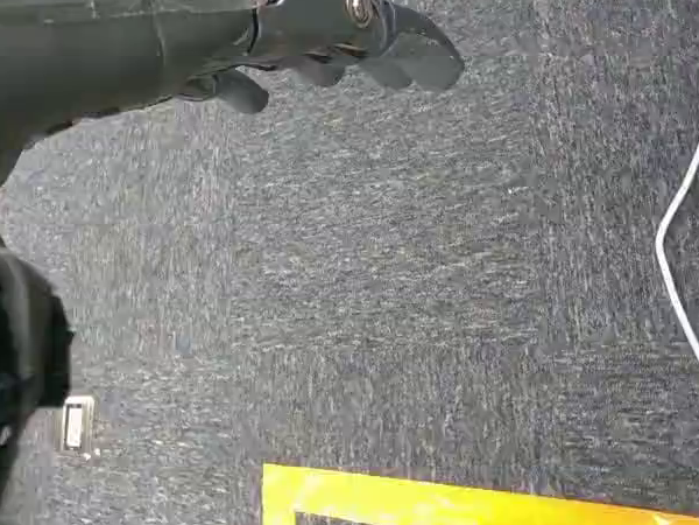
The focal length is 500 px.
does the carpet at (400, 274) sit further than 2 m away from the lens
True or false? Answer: False
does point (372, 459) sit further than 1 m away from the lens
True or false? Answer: False
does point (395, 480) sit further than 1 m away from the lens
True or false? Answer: False
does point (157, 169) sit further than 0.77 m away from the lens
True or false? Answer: True
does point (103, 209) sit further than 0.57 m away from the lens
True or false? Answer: True
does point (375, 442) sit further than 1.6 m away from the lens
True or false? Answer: False
